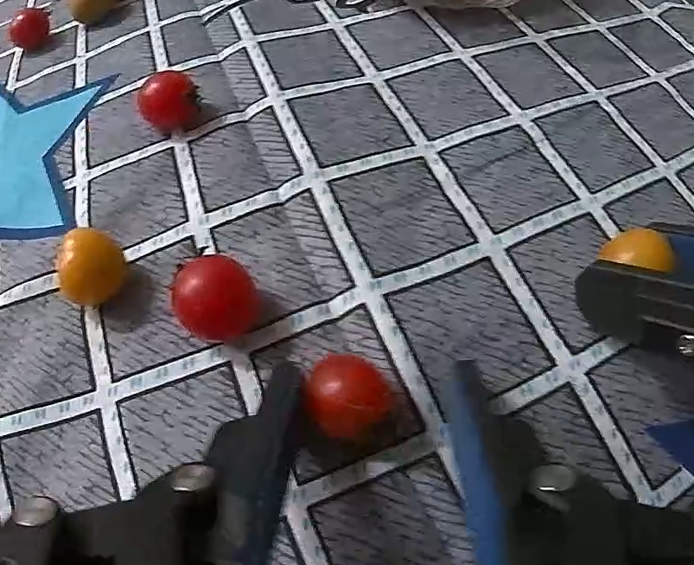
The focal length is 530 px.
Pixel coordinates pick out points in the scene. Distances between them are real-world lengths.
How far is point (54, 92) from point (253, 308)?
0.16m

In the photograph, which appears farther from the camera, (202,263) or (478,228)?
(478,228)

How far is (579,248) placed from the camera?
0.15 m

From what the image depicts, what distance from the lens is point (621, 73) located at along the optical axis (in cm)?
19.2

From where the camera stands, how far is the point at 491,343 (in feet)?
0.45

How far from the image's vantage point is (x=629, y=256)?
123 mm

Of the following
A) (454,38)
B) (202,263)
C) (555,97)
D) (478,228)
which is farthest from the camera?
(454,38)

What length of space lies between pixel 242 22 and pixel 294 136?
3.31 inches

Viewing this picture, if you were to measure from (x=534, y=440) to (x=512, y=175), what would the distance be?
3.97 inches

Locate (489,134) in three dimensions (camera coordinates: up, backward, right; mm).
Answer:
(51, -175, 49)

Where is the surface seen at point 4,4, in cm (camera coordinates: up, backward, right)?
(17.6, -26.3, -23.0)

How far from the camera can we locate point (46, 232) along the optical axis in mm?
162

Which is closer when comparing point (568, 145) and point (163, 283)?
point (163, 283)

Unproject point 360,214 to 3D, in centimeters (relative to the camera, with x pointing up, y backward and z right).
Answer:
(2.0, -15.8, 0.4)

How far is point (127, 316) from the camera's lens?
5.69 inches

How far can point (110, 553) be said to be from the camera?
7.1 cm

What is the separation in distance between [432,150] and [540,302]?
0.209 feet

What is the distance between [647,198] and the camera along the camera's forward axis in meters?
0.16

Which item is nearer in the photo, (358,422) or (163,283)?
(358,422)

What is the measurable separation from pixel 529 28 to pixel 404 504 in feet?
0.67

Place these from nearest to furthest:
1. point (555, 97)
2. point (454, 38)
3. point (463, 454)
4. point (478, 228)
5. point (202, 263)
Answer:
point (463, 454), point (202, 263), point (478, 228), point (555, 97), point (454, 38)

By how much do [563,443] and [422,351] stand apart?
4.3 centimetres

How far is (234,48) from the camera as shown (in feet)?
0.68
